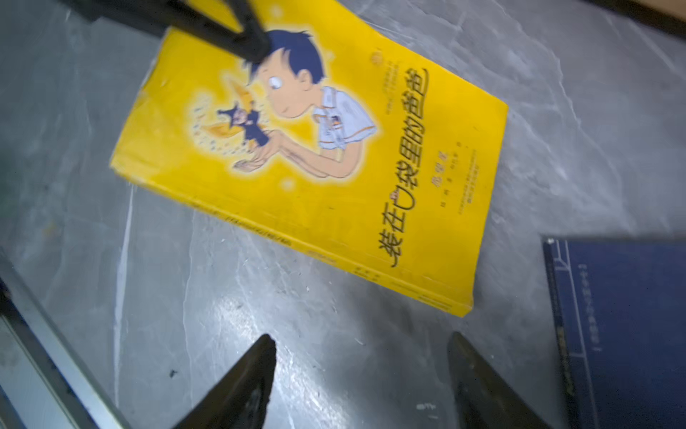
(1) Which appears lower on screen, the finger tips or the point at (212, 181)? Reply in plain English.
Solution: The finger tips are lower in the shot.
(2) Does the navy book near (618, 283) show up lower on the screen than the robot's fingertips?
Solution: No.
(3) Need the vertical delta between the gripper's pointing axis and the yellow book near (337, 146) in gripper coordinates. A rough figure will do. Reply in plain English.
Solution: I'd say 5 centimetres up.
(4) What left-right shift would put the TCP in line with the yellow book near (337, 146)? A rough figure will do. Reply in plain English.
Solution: Close to 1 centimetre to the left.
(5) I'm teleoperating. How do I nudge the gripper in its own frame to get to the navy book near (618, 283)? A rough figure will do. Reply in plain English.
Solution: Shift 17 centimetres right, 2 centimetres down and 5 centimetres forward.
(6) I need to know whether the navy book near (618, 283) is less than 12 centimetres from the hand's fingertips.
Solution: no
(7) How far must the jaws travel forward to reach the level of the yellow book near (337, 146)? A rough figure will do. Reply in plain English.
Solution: 9 centimetres forward.
